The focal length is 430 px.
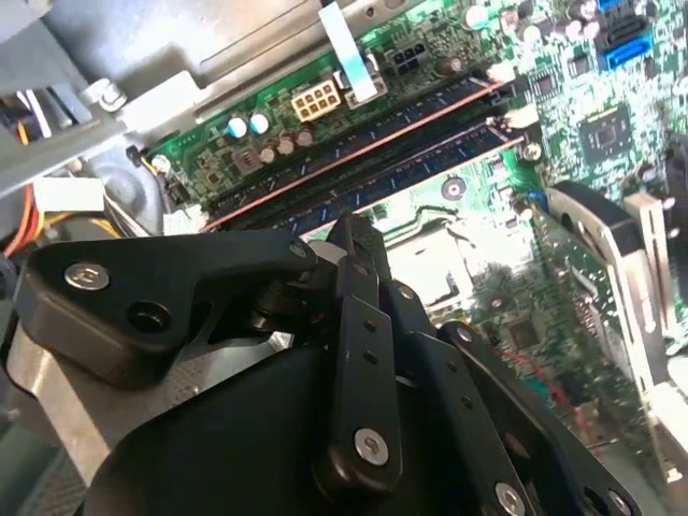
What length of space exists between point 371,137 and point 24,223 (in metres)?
0.147

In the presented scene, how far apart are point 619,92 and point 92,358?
21.9cm

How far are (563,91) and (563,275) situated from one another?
84 mm

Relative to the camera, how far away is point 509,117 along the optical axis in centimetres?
17.6

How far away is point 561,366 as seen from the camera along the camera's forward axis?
265 millimetres

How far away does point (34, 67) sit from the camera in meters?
0.159

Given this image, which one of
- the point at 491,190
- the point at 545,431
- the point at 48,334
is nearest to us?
the point at 48,334

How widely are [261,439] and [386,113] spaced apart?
15.4 centimetres

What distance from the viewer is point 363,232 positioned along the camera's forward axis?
5.74 inches

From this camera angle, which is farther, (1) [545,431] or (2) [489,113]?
(2) [489,113]

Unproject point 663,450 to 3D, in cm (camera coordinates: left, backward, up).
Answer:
(-16.8, -22.0, -10.1)

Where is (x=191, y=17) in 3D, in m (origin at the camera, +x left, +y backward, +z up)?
(0.066, -0.184, 0.105)

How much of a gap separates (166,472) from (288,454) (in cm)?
1.8

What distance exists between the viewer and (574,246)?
168 mm

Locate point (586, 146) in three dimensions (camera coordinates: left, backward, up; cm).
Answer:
(-11.3, -19.6, 5.1)

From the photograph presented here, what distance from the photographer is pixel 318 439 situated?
0.065m

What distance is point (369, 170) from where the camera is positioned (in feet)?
0.636

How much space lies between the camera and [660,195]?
0.204m

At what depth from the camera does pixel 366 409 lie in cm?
6.9

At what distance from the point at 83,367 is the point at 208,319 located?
3.0 centimetres

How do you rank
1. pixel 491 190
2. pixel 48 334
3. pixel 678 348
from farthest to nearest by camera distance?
pixel 678 348, pixel 491 190, pixel 48 334

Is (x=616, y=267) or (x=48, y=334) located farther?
(x=616, y=267)

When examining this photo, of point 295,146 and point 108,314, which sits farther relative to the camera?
point 295,146
